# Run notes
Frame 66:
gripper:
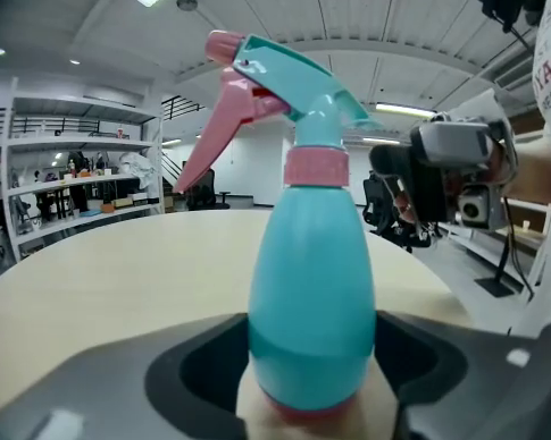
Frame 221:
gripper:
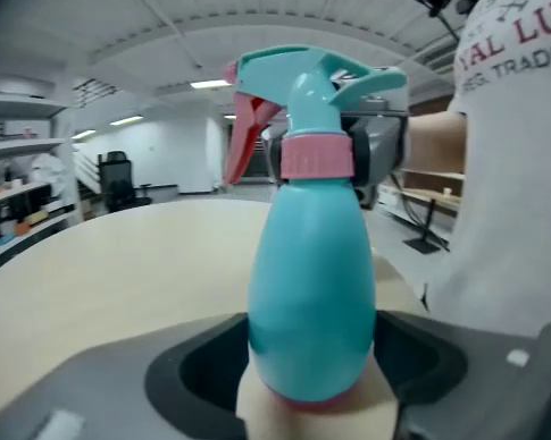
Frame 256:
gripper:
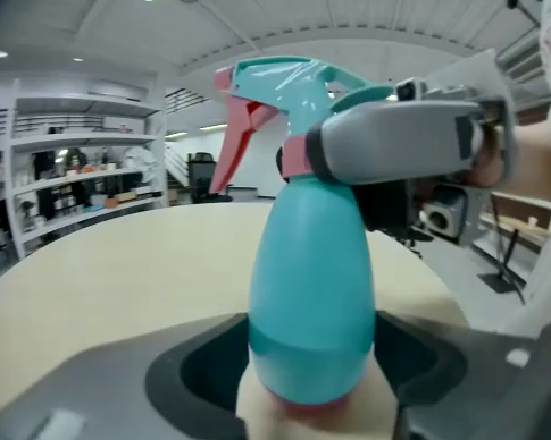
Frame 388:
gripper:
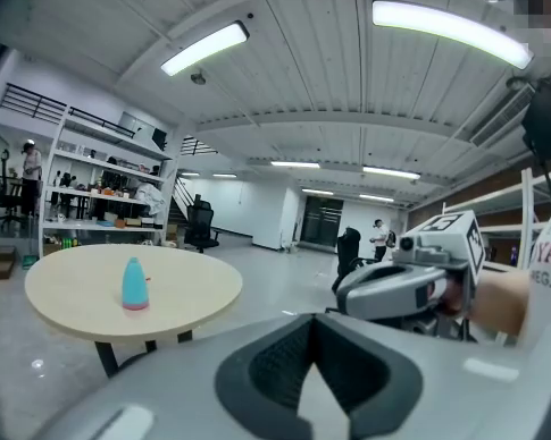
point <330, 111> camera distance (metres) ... 2.32
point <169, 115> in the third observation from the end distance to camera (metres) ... 4.40
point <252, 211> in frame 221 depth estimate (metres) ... 0.55
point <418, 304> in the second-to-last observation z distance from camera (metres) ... 0.15
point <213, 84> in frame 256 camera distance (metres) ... 3.21
